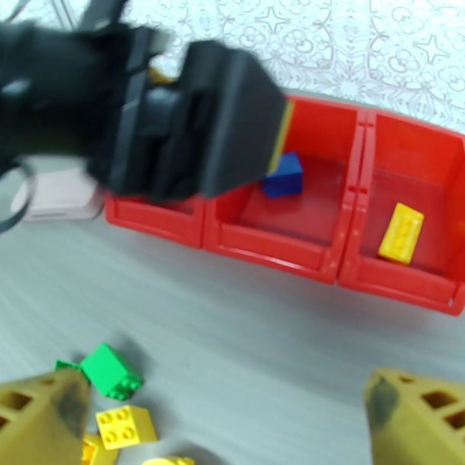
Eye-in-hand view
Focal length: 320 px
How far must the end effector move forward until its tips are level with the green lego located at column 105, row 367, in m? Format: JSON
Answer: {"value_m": 0.101}
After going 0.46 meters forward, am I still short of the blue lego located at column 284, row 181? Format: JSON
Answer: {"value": false}
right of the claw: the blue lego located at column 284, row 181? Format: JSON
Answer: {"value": true}
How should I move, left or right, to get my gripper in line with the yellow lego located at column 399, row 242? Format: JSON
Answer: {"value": "right"}
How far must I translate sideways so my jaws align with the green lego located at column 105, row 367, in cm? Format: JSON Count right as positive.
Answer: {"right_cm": -10.6}
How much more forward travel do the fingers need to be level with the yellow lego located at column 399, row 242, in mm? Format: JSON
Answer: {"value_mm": 177}
